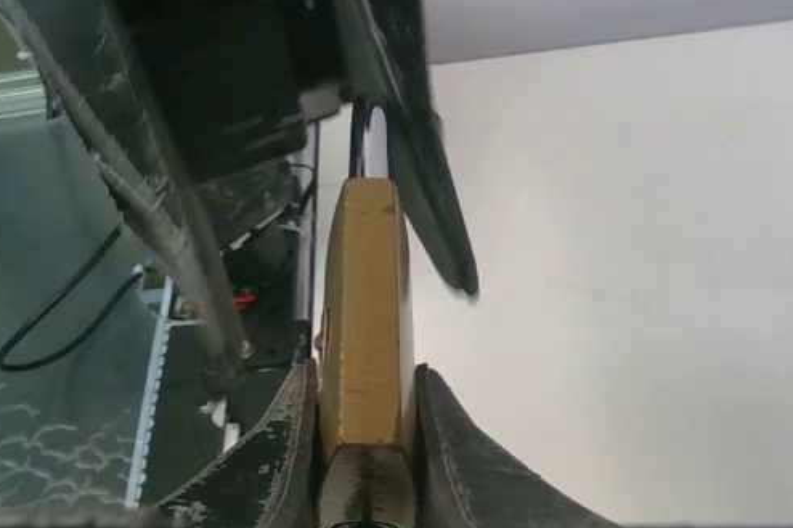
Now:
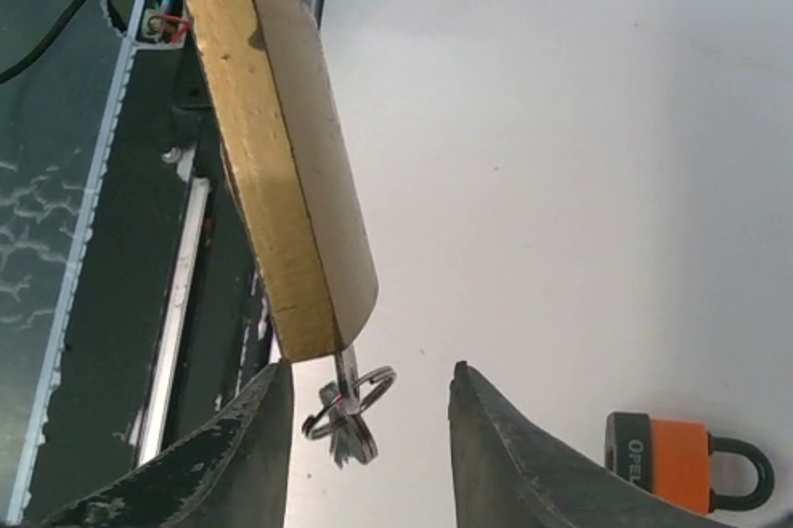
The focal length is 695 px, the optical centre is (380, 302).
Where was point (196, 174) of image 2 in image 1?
[228, 420]
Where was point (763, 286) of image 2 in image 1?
[671, 461]
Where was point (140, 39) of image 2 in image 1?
[172, 317]
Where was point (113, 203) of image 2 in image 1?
[161, 449]
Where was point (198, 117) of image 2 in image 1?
[226, 376]
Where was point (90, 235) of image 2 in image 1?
[144, 478]
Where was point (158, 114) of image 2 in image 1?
[193, 376]
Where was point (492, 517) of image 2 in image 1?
on the gripper
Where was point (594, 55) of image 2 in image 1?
[520, 303]
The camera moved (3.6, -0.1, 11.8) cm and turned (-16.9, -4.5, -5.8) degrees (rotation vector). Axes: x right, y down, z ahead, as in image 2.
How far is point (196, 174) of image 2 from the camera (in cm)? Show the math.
Same point in image 1: (228, 420)
Lens distortion: small
With the camera's turn undone = (228, 420) rotated by (16.9, 4.5, 5.8) degrees = (284, 200)
Disparity in x = 284 - 196 = 88 px
Pixels from centre = 284 - 380 = -96 px
Depth = (focal length × move right - pixels from centre × move ahead) / disparity = (695 × 3.6 - (-96) × 11.8) / 88 = (2502 - (-1132.8)) / 88 = 3634.8 / 88 = 41.3 cm
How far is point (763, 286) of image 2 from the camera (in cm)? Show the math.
Same point in image 1: (671, 461)
Lens distortion: small
With the camera's turn undone = (671, 461) rotated by (16.9, 4.5, 5.8) degrees = (720, 287)
Disparity in x = 720 - 763 = -43 px
Pixels from centre = 720 - 380 = 340 px
Depth = (focal length × move right - pixels from centre × move ahead) / disparity = (695 × 3.6 - 340 × 11.8) / (-43) = (2502 - 4012) / (-43) = -1510 / (-43) = 35.1 cm
